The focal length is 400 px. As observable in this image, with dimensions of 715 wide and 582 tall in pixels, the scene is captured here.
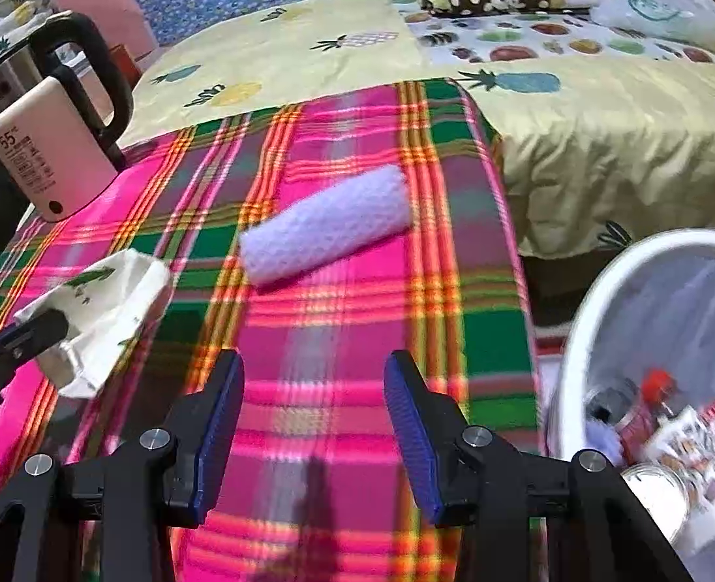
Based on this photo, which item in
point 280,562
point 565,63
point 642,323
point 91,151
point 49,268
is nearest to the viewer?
point 280,562

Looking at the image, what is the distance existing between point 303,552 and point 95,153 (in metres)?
0.459

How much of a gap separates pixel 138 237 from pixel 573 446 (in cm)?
35.6

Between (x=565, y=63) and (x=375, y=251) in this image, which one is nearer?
(x=375, y=251)

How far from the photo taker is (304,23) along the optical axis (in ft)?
3.066

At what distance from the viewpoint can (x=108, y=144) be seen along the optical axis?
15.38 inches

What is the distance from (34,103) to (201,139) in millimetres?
205

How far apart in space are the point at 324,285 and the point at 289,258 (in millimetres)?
26

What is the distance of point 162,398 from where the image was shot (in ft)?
0.699

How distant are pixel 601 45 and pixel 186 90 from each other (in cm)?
91.5

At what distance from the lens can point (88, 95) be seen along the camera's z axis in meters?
0.377

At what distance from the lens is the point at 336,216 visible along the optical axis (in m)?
0.239

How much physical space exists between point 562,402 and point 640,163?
1.460ft

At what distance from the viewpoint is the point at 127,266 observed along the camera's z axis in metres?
0.200

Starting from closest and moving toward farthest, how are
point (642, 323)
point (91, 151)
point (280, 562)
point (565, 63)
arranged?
point (280, 562), point (642, 323), point (91, 151), point (565, 63)

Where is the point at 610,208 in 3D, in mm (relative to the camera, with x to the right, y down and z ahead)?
(360, -107, 478)

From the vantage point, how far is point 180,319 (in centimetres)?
25.0

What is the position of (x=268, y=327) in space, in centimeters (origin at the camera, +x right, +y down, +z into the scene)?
(-5.2, 2.2, 23.1)

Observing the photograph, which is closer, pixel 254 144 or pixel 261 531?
pixel 261 531

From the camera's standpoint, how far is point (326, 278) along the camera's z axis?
0.807ft

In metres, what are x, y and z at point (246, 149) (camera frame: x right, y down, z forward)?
(-0.108, -0.139, 0.370)

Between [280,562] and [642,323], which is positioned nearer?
[280,562]

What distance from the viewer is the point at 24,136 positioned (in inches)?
11.84
